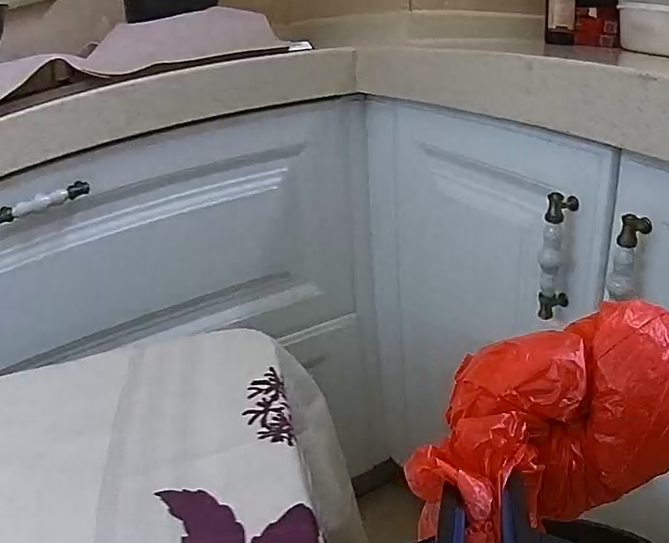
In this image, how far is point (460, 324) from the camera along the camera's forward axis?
0.675 m

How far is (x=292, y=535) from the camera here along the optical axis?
0.803 ft

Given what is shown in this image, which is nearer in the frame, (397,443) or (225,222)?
(225,222)

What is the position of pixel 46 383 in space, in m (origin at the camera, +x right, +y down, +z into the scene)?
(-0.223, 0.074, 0.395)

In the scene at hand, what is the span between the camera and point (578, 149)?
442 millimetres

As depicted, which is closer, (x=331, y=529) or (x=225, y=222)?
(x=331, y=529)

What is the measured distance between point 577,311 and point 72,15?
1.074m

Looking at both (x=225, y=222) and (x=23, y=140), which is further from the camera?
(x=225, y=222)

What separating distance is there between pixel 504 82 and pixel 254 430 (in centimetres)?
35.3

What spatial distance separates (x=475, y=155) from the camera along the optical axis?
22.54 inches

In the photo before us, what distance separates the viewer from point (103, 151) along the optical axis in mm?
614

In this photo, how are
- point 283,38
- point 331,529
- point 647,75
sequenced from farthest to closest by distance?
point 283,38 > point 331,529 > point 647,75

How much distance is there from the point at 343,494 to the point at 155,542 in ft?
1.020

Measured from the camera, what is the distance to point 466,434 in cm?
11.4

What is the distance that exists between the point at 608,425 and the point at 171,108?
0.611 m

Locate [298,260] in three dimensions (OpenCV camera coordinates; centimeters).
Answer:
(-5.0, -1.6, 78.7)

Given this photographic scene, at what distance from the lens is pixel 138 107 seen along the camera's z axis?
1.985ft

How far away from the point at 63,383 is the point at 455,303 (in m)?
0.450

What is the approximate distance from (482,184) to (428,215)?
114mm

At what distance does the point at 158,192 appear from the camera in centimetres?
66.8

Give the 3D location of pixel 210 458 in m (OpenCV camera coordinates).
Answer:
(-0.071, 0.099, 0.301)

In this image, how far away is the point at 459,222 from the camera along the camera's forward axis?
625 millimetres

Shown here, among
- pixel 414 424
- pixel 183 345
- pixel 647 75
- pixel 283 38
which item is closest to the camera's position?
pixel 647 75
